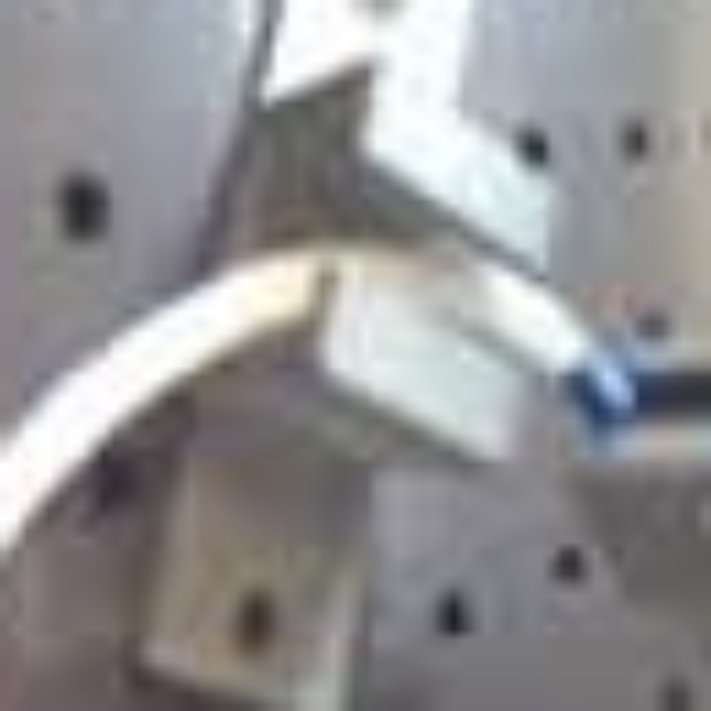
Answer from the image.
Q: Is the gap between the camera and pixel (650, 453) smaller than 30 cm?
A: yes
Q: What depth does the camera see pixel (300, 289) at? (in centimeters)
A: 12.6 cm
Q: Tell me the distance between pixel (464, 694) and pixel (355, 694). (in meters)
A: 0.020 m
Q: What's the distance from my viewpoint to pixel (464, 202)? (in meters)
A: 0.130 m
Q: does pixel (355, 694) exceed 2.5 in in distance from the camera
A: yes
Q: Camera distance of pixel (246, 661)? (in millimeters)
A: 140 mm
